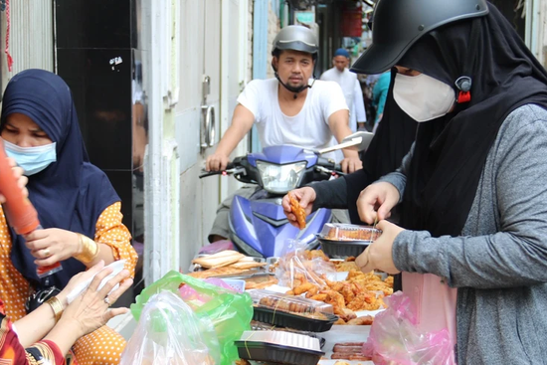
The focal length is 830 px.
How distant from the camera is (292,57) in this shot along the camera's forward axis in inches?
223

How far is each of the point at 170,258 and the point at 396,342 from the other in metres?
3.37

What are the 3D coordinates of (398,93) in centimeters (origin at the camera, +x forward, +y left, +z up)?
(235, -35, 25)

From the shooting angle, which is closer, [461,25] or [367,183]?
[461,25]

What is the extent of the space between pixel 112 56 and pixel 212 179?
4.69 m

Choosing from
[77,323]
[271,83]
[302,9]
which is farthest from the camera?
[302,9]

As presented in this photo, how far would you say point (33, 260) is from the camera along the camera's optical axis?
9.73ft

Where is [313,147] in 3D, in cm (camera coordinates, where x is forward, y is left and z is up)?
(582, -28, 24)

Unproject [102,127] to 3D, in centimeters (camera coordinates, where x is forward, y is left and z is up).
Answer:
(459, 94, 30)

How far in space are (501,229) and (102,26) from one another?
299 cm

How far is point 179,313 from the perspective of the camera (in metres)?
2.31

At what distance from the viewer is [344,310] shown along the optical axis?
328 cm

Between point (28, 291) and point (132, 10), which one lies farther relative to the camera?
point (132, 10)

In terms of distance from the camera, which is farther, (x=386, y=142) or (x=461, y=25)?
(x=386, y=142)

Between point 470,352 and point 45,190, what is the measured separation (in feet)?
5.71

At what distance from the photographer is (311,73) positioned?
5793 millimetres

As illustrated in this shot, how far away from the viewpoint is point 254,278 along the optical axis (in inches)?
159

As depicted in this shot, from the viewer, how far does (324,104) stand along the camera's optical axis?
5.81 m

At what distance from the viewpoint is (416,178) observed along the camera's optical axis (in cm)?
251

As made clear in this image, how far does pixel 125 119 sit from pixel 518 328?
296 centimetres

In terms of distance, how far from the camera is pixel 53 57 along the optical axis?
14.9 ft

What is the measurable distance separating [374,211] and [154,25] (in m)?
2.67

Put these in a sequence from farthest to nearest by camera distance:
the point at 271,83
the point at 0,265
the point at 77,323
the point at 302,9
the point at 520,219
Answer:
the point at 302,9 > the point at 271,83 > the point at 0,265 > the point at 77,323 > the point at 520,219
